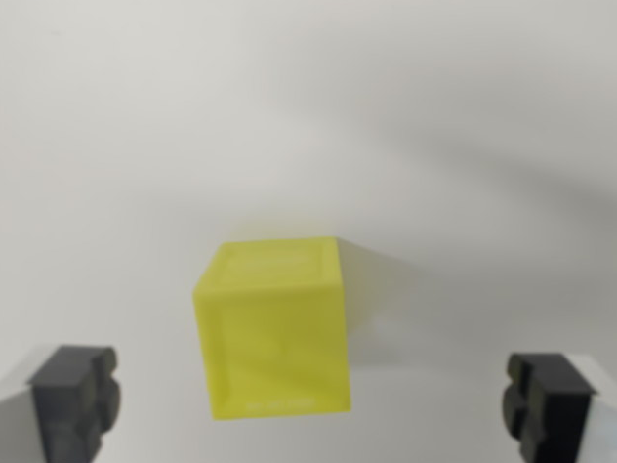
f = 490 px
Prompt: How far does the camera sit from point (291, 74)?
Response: 0.208 meters.

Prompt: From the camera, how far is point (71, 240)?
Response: 0.230 meters.

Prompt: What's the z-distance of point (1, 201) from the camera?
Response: 0.225 meters.

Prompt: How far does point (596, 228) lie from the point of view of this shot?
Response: 0.225 meters.

